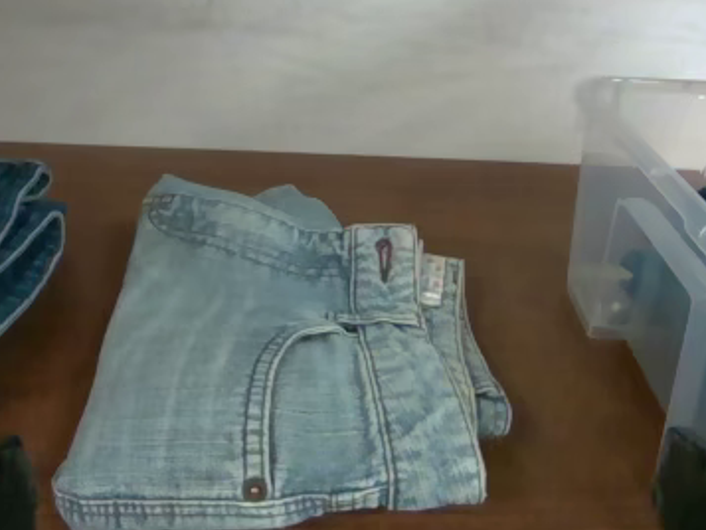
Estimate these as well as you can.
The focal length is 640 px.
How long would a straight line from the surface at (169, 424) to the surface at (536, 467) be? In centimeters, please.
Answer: 17.4
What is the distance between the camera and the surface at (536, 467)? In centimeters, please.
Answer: 31.4
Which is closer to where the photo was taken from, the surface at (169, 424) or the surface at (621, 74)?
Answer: surface at (169, 424)
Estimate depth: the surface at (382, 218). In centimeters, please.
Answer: 52.3
